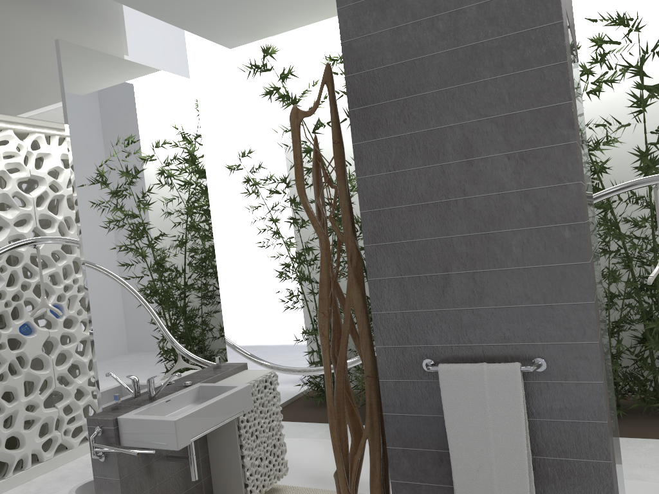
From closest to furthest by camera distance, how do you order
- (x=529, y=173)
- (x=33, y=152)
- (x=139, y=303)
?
(x=529, y=173) < (x=139, y=303) < (x=33, y=152)

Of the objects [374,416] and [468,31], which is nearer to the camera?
[468,31]

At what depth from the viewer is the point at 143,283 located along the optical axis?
3.37 meters

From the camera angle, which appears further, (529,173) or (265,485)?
(265,485)

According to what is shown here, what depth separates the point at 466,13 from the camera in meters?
2.01

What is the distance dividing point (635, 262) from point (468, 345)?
3.86 meters

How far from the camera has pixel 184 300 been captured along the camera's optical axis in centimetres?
367

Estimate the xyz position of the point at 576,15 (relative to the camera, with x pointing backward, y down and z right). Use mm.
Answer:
(-5566, -2256, 2413)

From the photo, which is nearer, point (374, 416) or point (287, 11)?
point (374, 416)

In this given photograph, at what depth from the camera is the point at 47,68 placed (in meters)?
5.08

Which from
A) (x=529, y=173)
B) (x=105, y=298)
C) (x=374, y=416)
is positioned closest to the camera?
(x=529, y=173)

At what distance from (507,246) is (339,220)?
3.91 metres

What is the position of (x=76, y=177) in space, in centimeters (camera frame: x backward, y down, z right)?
(-301, -37, -134)

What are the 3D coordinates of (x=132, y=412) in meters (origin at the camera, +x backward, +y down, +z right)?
(-3.00, 0.87, -1.04)

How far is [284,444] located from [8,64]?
3.81m

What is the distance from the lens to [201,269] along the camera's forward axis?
3.84 m

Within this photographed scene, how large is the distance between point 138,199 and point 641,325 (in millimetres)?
4745

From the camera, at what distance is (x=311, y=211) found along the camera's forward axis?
2394 millimetres

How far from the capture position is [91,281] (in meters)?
3.04

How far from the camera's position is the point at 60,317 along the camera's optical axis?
544 centimetres

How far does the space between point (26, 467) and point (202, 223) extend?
2.94 metres

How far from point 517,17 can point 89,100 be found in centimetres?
230

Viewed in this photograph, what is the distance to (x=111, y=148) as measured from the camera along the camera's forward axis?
325 centimetres
